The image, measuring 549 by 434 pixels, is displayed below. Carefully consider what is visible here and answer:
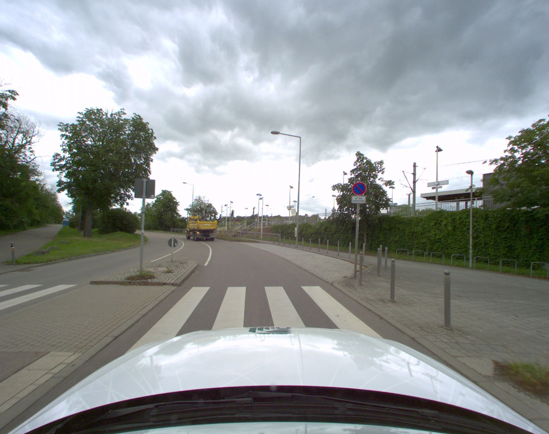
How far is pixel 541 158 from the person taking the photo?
45.2 feet

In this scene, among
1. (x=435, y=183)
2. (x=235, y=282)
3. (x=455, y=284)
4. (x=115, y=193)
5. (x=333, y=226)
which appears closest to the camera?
(x=235, y=282)

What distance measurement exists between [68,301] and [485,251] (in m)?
23.2

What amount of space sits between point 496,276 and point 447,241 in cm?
928

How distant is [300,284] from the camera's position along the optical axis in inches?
279

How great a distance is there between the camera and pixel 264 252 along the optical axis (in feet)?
58.2

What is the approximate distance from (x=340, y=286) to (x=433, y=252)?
59.5ft

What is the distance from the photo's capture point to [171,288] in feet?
22.0

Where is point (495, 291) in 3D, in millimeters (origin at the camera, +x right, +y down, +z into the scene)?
(6389, 2135, 7612)

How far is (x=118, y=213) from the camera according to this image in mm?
34758

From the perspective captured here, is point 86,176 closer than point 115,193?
Yes

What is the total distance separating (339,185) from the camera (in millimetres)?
24235

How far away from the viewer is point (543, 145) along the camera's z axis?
45.7ft

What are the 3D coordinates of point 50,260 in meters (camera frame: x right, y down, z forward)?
(-10.15, 1.95, 11.23)

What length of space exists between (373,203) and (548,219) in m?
10.5

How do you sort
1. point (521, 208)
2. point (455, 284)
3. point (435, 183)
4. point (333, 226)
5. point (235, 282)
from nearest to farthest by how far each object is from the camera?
point (235, 282) < point (455, 284) < point (521, 208) < point (435, 183) < point (333, 226)

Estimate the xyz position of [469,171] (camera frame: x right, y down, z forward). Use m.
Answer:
(12.25, -2.80, 16.81)

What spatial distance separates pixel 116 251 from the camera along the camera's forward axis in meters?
17.7

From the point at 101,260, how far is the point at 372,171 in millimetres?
21004

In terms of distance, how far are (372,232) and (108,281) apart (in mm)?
23609

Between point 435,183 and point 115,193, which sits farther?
point 115,193

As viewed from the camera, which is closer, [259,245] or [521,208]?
[521,208]

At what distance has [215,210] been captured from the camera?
61.5 m
